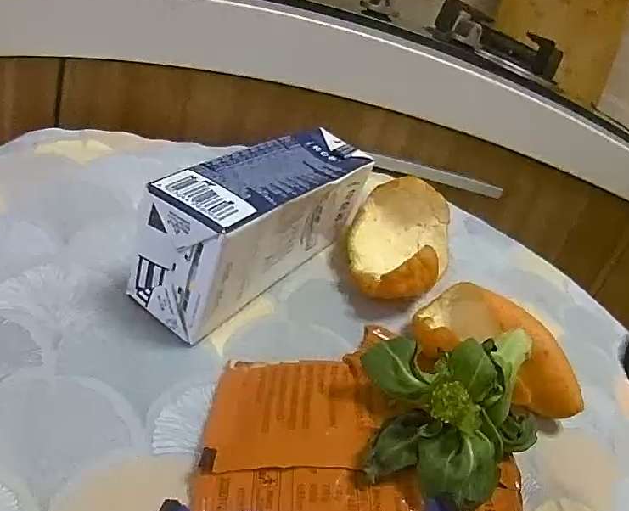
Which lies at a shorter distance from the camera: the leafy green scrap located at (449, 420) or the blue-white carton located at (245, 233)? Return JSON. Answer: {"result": "leafy green scrap"}
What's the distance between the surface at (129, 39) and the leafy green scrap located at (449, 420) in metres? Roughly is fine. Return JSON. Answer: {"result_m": 0.30}
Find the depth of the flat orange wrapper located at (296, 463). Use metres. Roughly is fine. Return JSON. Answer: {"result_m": 0.15}
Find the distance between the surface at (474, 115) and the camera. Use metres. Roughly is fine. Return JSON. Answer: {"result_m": 0.40}
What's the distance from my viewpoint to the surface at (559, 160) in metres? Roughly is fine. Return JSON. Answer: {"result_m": 0.44}
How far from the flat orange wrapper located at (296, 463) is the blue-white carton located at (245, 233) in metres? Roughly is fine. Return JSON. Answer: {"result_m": 0.08}
